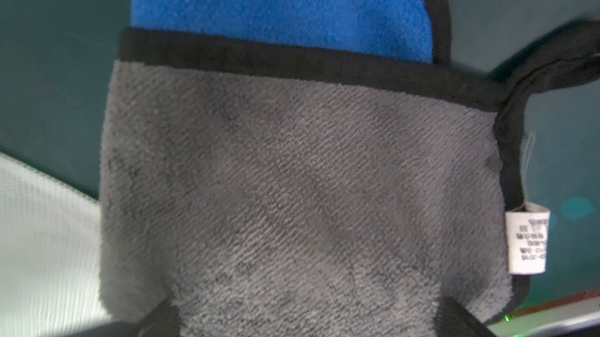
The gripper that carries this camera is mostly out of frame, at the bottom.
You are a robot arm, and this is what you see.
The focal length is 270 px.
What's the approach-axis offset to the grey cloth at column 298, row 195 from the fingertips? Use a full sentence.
The forward distance from the fingertips along the gripper's axis to the grey cloth at column 298, row 195 is 2.0 cm.
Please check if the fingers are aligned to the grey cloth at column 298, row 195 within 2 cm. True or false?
false
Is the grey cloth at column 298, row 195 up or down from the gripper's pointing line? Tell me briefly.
Go up.
